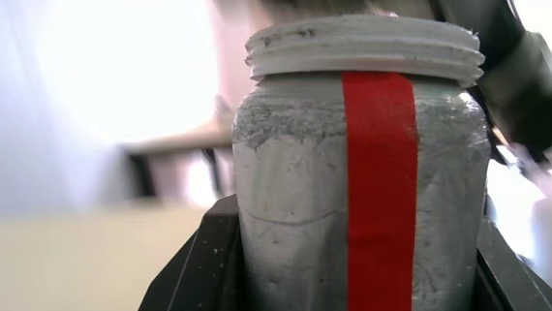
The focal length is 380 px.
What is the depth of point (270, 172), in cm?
6.0
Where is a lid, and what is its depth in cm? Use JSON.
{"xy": [364, 43], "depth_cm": 5.8}
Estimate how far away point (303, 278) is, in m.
0.061
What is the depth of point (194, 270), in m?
0.064
